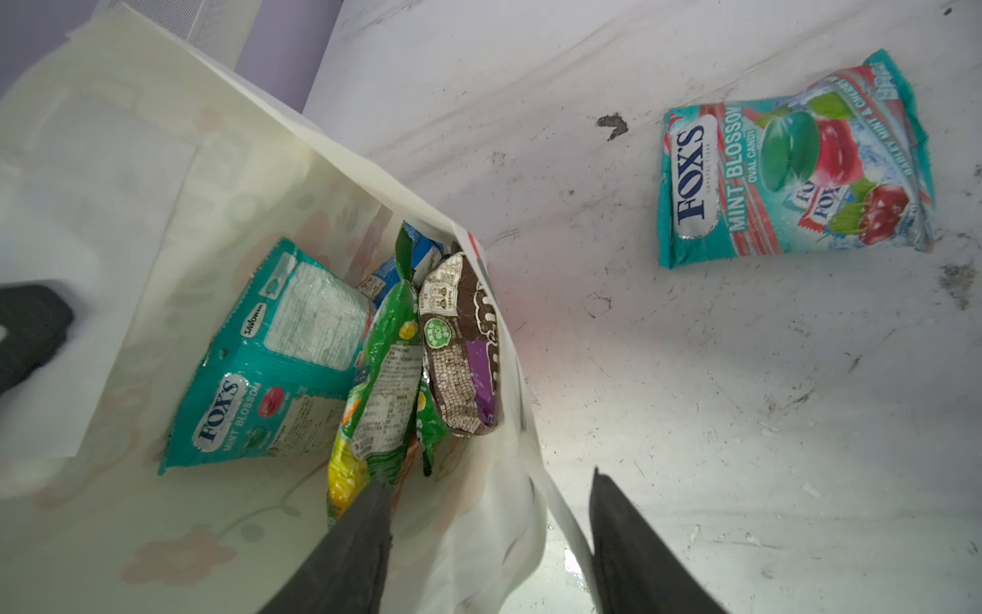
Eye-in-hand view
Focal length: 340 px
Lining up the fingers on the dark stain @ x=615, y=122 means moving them 13 centimeters right and 8 centimeters up.
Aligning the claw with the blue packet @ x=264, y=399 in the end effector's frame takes 13 centimeters left and 6 centimeters down.
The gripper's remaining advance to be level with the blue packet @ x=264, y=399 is 10 centimeters.
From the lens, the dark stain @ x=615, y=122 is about 34 centimeters away.
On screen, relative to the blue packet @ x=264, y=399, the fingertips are lower.
